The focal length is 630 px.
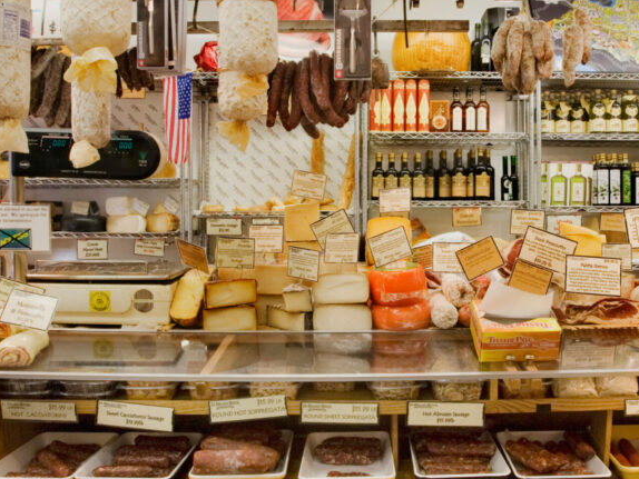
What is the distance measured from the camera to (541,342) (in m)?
2.12

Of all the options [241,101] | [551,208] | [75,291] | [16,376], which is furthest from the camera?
[551,208]

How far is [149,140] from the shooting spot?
2974mm

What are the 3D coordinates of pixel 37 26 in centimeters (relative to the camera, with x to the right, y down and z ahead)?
(-164, -126, 389)

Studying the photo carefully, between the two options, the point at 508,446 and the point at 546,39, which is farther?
the point at 546,39

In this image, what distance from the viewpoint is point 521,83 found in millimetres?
3176

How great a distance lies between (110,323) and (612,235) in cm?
479

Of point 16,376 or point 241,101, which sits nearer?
point 241,101

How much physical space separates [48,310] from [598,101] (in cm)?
519

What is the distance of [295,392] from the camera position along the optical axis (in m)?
2.34

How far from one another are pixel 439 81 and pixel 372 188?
1230 mm

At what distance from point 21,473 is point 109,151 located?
4.57ft

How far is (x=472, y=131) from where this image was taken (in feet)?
18.3

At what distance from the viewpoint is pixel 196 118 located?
237 inches

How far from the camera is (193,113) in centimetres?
597

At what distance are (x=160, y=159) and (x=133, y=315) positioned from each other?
764 millimetres

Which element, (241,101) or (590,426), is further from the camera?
(590,426)

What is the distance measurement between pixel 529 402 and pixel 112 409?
149 cm

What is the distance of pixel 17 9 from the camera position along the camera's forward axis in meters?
1.78

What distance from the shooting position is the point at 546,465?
2280mm

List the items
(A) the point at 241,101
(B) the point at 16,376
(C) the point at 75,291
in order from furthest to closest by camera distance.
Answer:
(C) the point at 75,291 → (B) the point at 16,376 → (A) the point at 241,101

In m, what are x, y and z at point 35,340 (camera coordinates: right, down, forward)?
(-0.98, 0.35, 2.35)

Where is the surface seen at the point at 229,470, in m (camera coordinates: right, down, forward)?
(-0.31, 0.83, 2.34)
